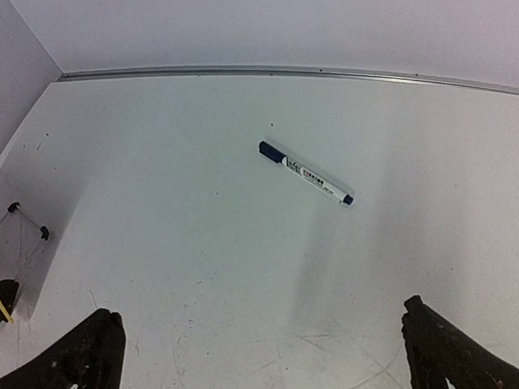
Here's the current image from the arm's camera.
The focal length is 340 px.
The marker seen at <265, 149> sits 35 cm from the gripper's fingertips.
